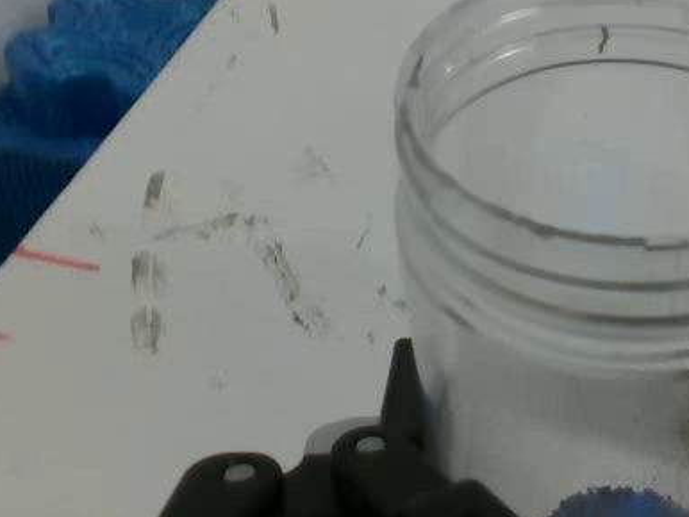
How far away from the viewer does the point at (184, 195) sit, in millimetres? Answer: about 450 mm
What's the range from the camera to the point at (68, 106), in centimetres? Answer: about 60.9 cm
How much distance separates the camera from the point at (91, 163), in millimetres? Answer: about 463 mm
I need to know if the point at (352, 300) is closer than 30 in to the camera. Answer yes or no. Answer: yes
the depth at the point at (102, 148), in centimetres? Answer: about 47.1 cm
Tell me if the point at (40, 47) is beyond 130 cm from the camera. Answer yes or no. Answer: no
